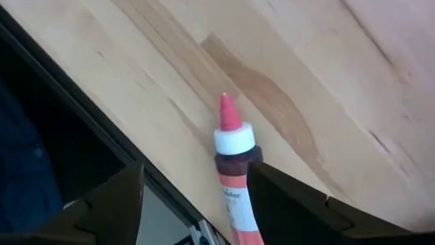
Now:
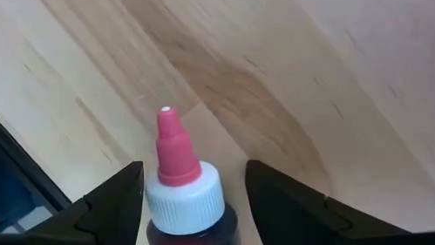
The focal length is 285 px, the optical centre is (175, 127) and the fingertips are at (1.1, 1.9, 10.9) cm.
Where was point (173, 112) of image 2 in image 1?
[228, 97]
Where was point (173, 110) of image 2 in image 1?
[228, 95]
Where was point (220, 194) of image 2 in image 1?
[252, 135]
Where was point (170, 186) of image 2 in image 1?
[227, 132]
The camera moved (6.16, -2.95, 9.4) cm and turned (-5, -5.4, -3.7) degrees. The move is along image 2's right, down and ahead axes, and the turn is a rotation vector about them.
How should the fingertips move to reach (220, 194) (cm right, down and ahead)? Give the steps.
Match in image 1: (252, 135)
Lens distortion: small
Without the rotation = (252, 135) rotated by (5, 5.4, 3.7) degrees = (282, 116)
Parallax in y = 116 - 194 = -78 px
Pixels from centre = 116 - 127 = -11 px
Depth = (focal length · move down - pixels from centre · move ahead) / parallax = (285 · (-2.95) - (-11) · 9.4) / (-78) = (-840.75 - (-103.4)) / (-78) = -737.35 / (-78) = 9.5 cm
Right of the camera = (x - centre x) · depth / focal length = (220 - 175) · 9.5 / 285 = 1.5 cm
Down from the camera = (y - centre y) · depth / focal length = (194 - 127) · 9.5 / 285 = 2.2 cm
From the fingertips = (right, down, depth) - fingertips = (1.5, 2.2, 9.5) - (1.1, 1.9, 10.9) = (0.4, 0.3, -1.4) cm
Between the fingers? yes
